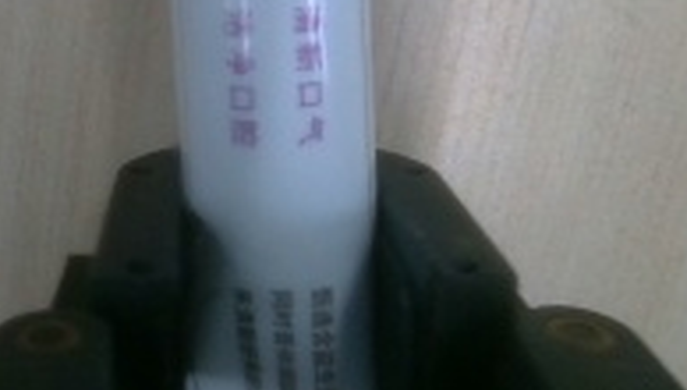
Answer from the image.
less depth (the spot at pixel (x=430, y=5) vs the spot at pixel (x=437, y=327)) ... spot at pixel (x=437, y=327)
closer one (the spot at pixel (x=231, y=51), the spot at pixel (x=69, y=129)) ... spot at pixel (x=231, y=51)
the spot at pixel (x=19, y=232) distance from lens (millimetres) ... 115
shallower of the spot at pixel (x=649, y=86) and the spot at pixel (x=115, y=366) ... spot at pixel (x=115, y=366)
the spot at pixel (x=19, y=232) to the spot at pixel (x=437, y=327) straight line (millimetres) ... 73
